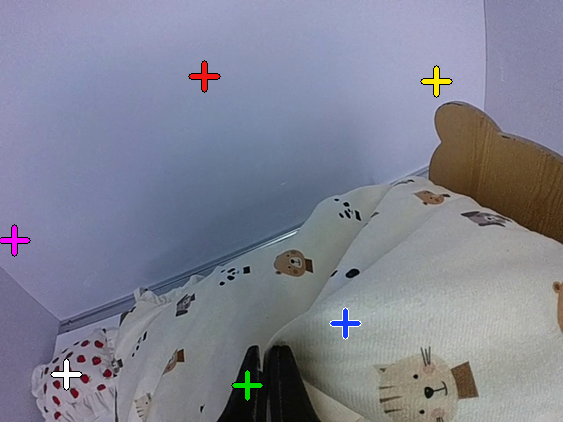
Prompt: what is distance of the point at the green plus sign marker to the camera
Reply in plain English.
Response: In this image, the depth of the point at the green plus sign marker is roughly 6.9 cm.

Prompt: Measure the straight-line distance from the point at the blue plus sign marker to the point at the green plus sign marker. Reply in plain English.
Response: Measured in 3D, the distance from the point at the blue plus sign marker to the point at the green plus sign marker is 4.8 cm.

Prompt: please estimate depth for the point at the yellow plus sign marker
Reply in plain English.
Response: Seen from the camera, the point at the yellow plus sign marker lies at a depth of 50.6 cm.

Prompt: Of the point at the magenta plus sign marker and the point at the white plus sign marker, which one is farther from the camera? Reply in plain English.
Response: Comparing the point at the white plus sign marker with the point at the magenta plus sign marker, the object at greater depth is the point at the magenta plus sign marker.

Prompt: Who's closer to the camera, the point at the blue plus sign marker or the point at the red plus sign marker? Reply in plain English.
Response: Between the point at the blue plus sign marker and the point at the red plus sign marker, the one closer to the camera is the point at the blue plus sign marker.

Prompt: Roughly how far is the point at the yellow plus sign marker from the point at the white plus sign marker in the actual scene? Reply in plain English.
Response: Measured in 3D, the distance from the point at the yellow plus sign marker to the point at the white plus sign marker is 86.5 cm.

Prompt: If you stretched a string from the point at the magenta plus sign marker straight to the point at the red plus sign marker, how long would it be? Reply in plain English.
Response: The vector from the point at the magenta plus sign marker to the point at the red plus sign marker has a length of 48.0 cm.

